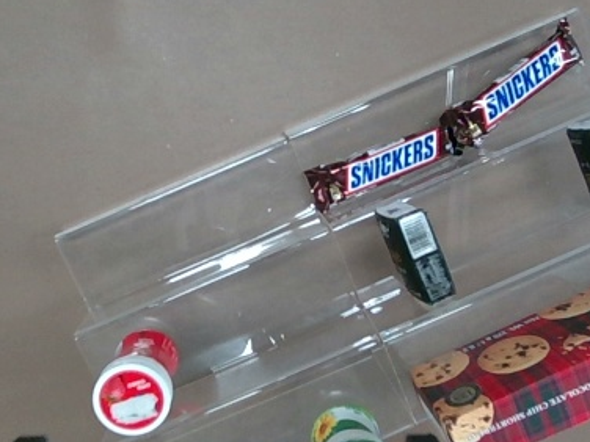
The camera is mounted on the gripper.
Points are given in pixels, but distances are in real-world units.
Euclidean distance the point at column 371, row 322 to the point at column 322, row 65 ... 234 mm
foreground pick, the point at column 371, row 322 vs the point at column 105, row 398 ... the point at column 105, row 398
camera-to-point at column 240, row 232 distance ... 577 mm
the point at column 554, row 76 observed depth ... 537 mm
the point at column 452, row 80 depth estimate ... 578 mm
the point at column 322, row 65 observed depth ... 566 mm
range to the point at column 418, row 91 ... 575 mm
